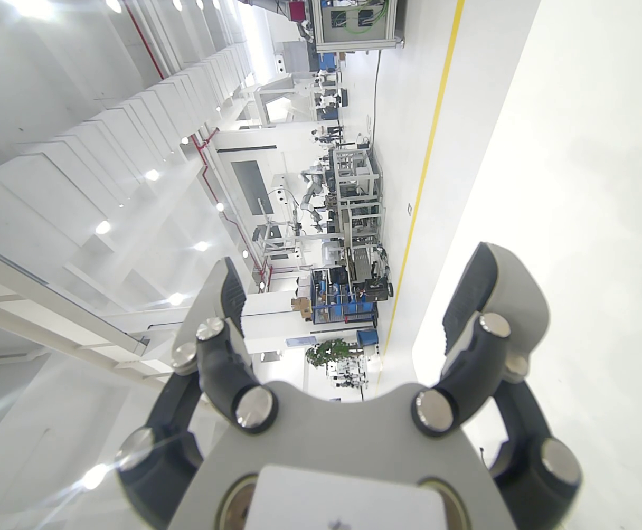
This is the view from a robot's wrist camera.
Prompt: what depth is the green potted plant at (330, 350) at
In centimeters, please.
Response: around 625.6 centimeters

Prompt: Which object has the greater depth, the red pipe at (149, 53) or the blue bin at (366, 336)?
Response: the blue bin

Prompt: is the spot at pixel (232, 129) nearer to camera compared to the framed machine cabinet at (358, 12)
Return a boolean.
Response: false

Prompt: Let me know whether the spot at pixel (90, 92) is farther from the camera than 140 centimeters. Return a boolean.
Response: true

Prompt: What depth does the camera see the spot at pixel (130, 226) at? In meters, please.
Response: around 4.090 meters

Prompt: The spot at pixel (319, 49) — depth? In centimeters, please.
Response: around 224.7 centimeters

